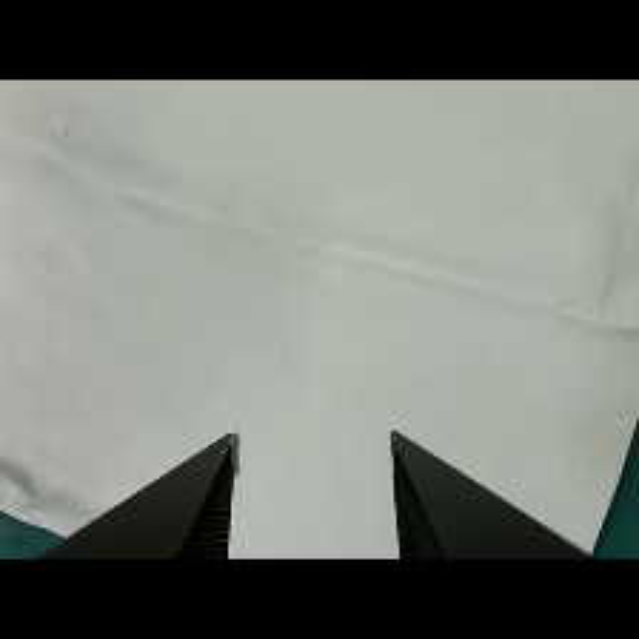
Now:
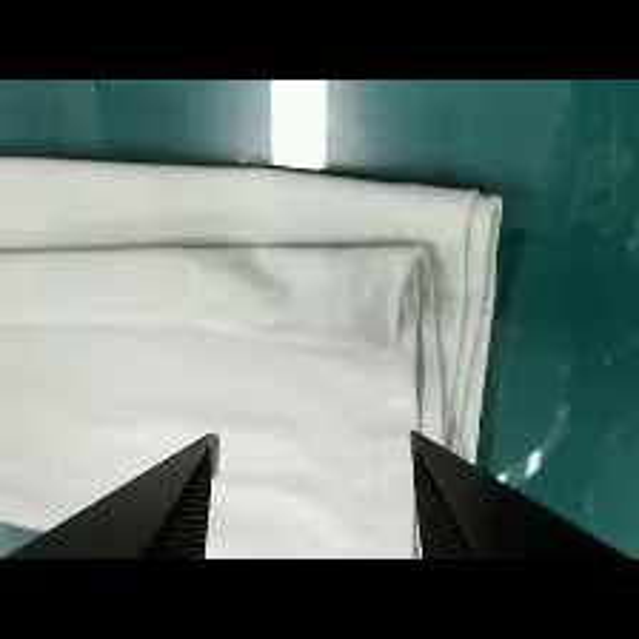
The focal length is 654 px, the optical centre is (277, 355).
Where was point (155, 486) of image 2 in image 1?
on the gripper
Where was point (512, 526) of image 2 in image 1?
on the gripper
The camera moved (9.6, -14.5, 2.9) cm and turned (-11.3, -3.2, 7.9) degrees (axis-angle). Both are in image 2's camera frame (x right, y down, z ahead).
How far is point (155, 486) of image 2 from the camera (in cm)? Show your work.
In image 1: it moves with the camera, so can't triangulate
Estimated depth ≈ 13.5 cm
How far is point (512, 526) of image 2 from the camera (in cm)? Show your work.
In image 1: it moves with the camera, so can't triangulate
Estimated depth ≈ 11.4 cm
